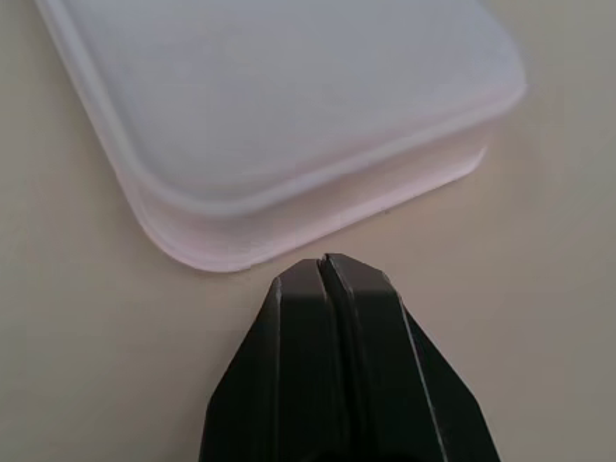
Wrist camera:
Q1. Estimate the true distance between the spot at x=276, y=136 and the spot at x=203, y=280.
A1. approximately 3.3 cm

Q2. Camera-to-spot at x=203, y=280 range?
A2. approximately 10.9 cm

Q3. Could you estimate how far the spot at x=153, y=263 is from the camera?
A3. approximately 10.9 cm

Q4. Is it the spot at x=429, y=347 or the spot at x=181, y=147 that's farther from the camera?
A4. the spot at x=181, y=147

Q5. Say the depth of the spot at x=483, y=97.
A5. approximately 10.7 cm

